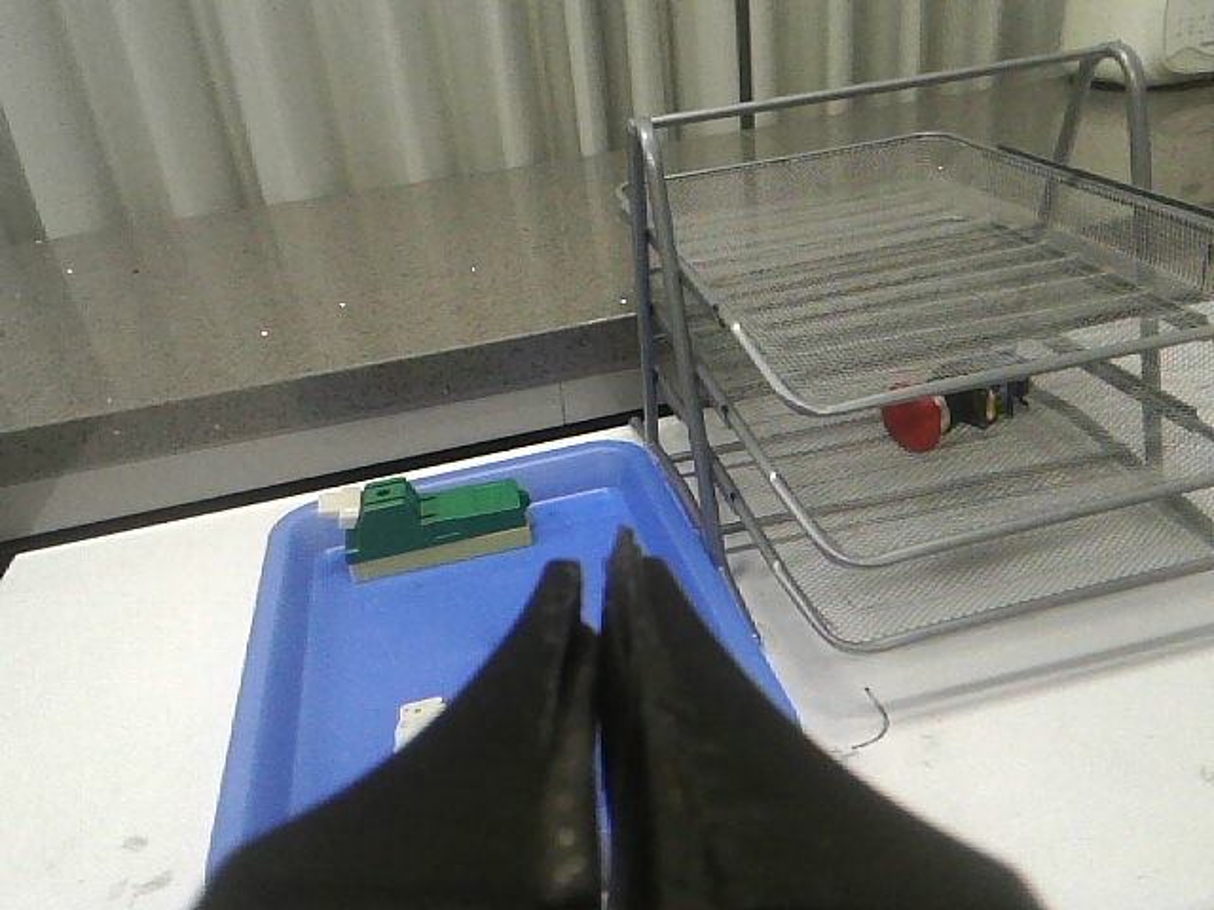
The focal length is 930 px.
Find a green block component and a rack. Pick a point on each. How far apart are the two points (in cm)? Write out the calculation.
Green block component: pixel (403, 520), depth ≈ 59.1 cm
Rack: pixel (848, 283), depth ≈ 54.9 cm
Offset across the image ≈ 30.8 cm
Depth offset = 59.1 − 54.9 = 4.2 cm
Straight-line distance = √(offset across the image² + depth offset²) = √(30.8² + 4.2²) = 31.1 cm
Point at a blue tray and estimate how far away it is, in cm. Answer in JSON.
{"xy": [344, 649], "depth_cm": 54.3}
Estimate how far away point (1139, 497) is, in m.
0.430
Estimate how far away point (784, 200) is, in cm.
70.3
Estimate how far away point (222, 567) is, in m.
0.637
